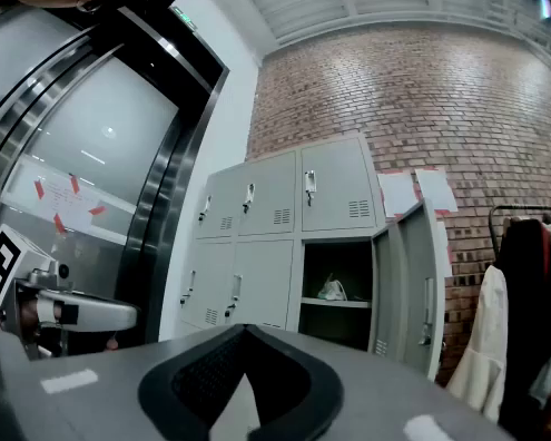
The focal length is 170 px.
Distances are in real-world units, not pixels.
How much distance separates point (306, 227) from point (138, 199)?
92.6 cm

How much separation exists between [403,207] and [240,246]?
0.952m

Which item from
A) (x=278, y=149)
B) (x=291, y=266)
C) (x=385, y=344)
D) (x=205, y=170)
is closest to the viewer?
(x=385, y=344)

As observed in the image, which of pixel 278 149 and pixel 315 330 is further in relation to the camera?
pixel 278 149

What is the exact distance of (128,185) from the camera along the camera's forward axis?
746mm

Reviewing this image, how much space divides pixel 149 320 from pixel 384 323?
91.9 centimetres

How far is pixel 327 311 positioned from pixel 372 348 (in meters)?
0.426

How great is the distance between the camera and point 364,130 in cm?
119.5

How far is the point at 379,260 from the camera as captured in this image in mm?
487

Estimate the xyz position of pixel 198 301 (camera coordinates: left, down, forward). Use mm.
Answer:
(359, 379, 682)

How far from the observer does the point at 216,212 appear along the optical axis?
0.859 m

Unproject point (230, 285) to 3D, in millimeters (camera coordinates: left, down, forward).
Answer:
(185, 273, 654)

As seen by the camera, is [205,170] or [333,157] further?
[205,170]

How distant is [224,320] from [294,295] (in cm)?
32.1

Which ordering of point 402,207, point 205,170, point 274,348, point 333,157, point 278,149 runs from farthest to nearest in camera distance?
point 278,149, point 205,170, point 402,207, point 333,157, point 274,348

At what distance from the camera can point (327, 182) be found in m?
0.675

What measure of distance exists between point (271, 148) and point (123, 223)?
128.1cm

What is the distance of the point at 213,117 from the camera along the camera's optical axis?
3.922 feet

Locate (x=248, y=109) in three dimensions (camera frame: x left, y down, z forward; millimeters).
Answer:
(273, -1288, 1787)

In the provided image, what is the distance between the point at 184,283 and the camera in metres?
0.758

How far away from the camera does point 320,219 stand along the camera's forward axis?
626 millimetres

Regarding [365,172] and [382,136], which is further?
[382,136]

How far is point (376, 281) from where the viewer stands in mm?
469
